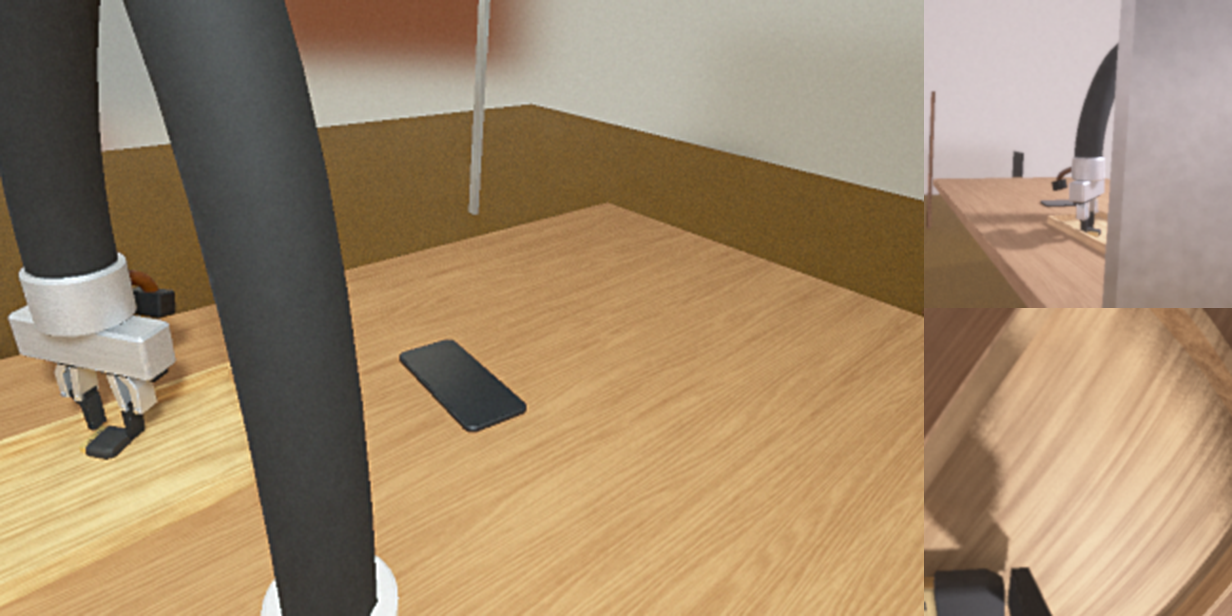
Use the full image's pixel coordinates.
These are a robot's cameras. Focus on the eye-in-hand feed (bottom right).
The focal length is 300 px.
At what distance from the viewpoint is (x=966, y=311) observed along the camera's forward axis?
0.256 feet

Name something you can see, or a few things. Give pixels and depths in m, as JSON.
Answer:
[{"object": "plug", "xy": [960, 606], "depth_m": 0.090}, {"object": "tray", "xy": [1074, 488], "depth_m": 0.106}]

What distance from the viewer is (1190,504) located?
0.434 ft

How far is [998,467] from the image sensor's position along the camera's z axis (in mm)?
93

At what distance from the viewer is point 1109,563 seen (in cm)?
12.4

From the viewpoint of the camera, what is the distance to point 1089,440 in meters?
0.103
